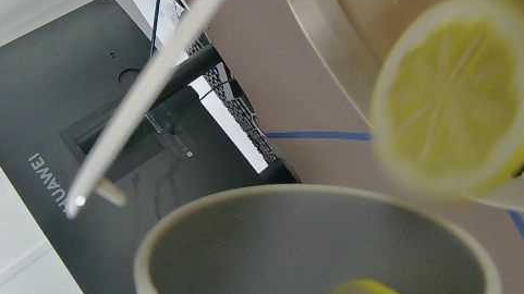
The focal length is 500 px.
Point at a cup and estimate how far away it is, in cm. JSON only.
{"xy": [236, 271], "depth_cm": 15.4}
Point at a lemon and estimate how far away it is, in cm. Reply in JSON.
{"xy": [464, 96], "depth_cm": 17.8}
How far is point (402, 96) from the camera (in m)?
0.196
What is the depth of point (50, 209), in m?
0.769
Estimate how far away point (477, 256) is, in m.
0.130
